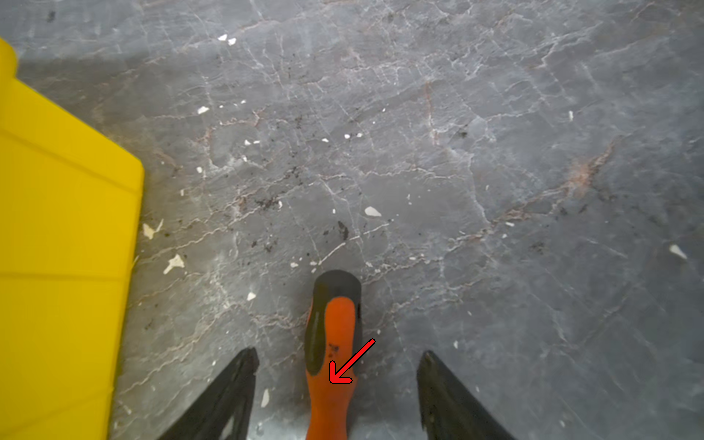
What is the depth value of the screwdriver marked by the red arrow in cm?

10

